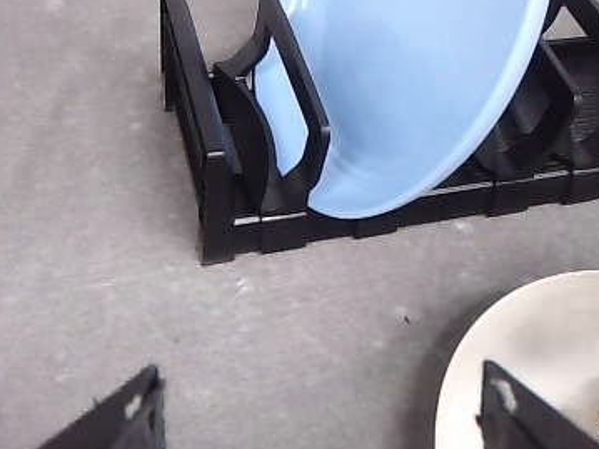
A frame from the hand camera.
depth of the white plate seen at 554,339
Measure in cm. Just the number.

35.2

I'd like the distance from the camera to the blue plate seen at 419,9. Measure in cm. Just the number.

35.7

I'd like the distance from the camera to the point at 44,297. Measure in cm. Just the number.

35.1

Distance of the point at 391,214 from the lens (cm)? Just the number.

38.6

